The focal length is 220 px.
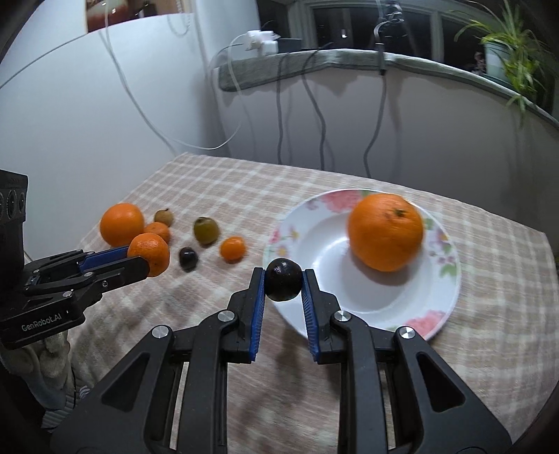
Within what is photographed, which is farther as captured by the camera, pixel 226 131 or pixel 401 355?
pixel 226 131

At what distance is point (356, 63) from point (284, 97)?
0.193 metres

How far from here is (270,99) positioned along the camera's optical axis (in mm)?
467

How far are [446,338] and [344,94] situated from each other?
0.448m

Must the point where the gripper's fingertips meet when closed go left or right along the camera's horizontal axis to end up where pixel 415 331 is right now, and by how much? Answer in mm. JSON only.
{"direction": "right", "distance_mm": 51}

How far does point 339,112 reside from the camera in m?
0.417

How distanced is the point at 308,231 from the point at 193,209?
0.603 ft

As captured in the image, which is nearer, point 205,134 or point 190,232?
point 190,232

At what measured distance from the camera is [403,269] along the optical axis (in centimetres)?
17.9

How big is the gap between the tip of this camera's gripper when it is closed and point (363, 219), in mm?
85

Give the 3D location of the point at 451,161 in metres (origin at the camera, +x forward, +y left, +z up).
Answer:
(0.343, -0.369, 0.128)

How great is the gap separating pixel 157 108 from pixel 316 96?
36.7cm

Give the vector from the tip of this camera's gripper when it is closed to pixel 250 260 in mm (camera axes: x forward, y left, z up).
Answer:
(93, 33, -5)

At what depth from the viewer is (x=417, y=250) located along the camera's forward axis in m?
0.152

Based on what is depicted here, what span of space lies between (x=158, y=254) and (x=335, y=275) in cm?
15.2

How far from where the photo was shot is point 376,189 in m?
0.283

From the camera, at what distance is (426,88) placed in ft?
0.926

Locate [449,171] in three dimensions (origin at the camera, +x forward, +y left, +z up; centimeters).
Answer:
(36.0, -37.4, 10.8)

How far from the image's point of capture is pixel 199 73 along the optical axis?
458 millimetres

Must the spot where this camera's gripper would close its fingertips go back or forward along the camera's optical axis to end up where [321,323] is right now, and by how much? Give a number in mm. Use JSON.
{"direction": "back", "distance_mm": 54}

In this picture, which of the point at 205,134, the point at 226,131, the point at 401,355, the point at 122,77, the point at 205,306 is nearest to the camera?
the point at 401,355

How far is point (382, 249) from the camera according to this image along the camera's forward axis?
0.155 m

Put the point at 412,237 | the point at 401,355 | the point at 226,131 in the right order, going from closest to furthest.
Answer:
the point at 401,355
the point at 412,237
the point at 226,131

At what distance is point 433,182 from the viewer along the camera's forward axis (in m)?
0.399

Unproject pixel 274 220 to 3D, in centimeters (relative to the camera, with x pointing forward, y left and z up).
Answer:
(26.3, 0.8, 0.0)

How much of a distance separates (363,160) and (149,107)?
0.515 metres

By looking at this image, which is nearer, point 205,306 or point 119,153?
point 205,306
